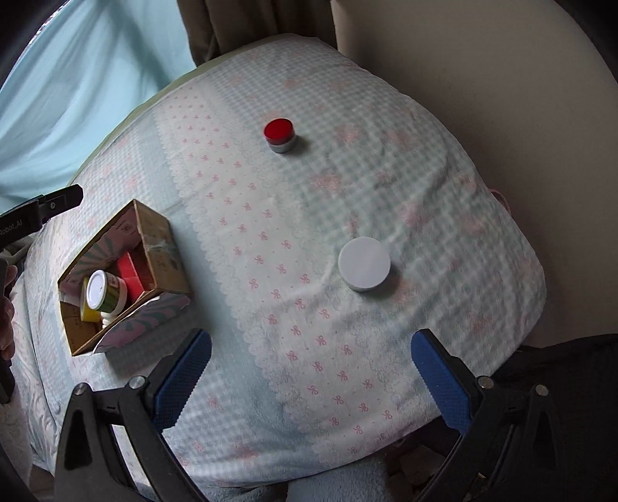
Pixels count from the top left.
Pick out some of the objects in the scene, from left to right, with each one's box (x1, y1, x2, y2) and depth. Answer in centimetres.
1. cardboard box: [58, 200, 191, 356]; 34.7 cm
2. red box: [116, 246, 147, 305]; 33.9 cm
3. red-lidded jar: [263, 118, 297, 153]; 35.7 cm
4. white round container: [338, 237, 391, 292]; 30.2 cm

